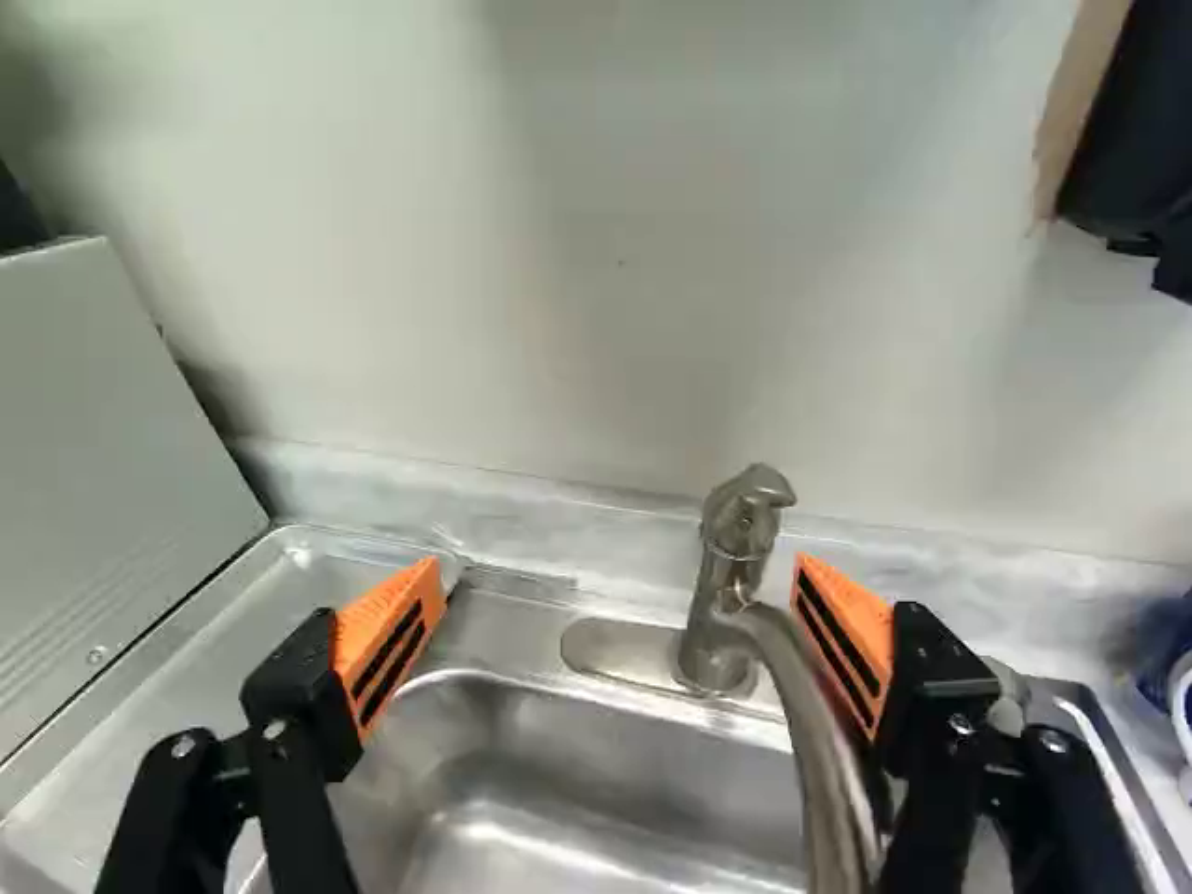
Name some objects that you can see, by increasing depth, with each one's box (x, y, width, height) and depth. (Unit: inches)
metal faucet: [676, 464, 205, 430]; 6.8 in
stainless steel sink: [0, 525, 1186, 369]; 17.0 in

